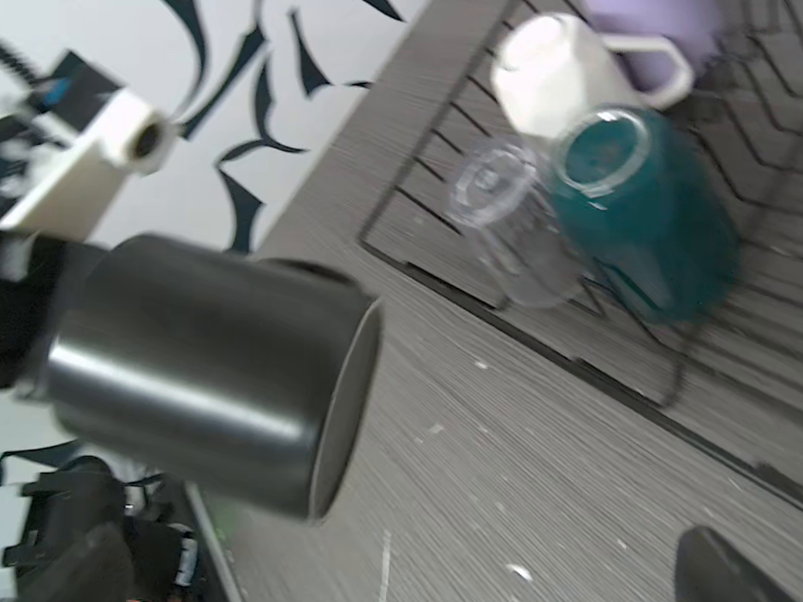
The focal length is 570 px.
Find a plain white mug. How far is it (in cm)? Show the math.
Pixel: (557, 75)
Endpoints: (494, 94), (670, 41)
Size in the image = √((670 − 494)² + (94 − 41)²) = 184 px
Actual size ≈ 11.8 cm
Distance = focal length × actual size ÷ size in the image = 570 × 11.8 ÷ 184 = 36.6 cm
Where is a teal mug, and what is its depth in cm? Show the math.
Pixel: (643, 217)
Endpoints: (589, 112), (695, 318)
Size in the image = √((695 − 589)² + (318 − 112)²) = 232 px
Actual size ≈ 12.4 cm
Distance = focal length × actual size ÷ size in the image = 570 × 12.4 ÷ 232 = 30.5 cm
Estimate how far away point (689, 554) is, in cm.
9.3
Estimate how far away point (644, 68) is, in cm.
39.5
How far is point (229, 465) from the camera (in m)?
0.180
